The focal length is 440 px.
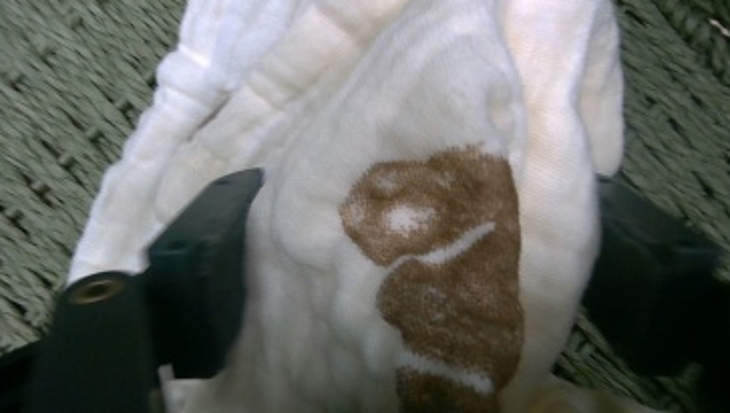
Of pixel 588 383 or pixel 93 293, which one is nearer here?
pixel 93 293

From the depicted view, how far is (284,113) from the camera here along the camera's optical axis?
0.315ft

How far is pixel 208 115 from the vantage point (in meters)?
0.100

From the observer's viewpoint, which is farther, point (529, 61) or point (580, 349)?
point (580, 349)

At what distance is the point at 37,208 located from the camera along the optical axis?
0.392 ft

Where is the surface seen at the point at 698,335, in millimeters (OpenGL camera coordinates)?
(54, -21, -69)

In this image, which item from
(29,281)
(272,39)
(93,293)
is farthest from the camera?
(29,281)

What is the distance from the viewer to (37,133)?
0.389ft

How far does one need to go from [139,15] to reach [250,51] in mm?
44

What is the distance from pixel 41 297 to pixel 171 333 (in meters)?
0.073

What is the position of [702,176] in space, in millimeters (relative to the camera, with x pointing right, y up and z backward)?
(87, 8, -109)

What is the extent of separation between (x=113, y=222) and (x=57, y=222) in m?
0.032

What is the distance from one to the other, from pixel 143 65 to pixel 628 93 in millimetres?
128

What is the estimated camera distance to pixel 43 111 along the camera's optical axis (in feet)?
0.388

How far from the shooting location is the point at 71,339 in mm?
60

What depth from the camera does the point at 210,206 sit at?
84 millimetres

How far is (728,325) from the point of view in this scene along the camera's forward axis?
0.204ft
